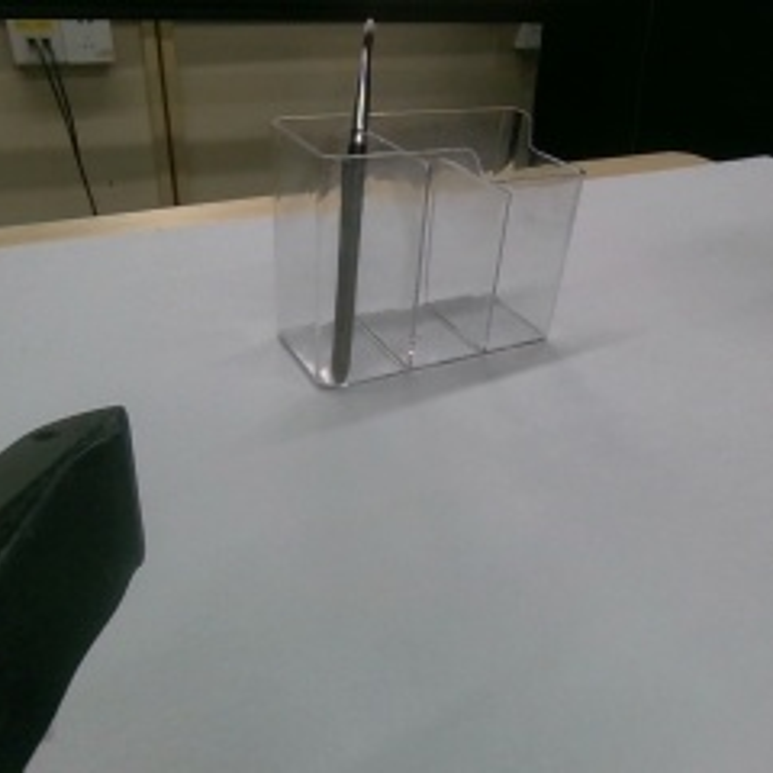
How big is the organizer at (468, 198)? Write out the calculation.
Physical size ≈ 13.2 cm
Edges: (275, 253), (568, 239)
Size in pixels = √((568 - 275)² + (253 - 239)²) = 293 px
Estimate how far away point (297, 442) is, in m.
0.27
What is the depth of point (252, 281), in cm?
38.5
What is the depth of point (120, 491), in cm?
8.2
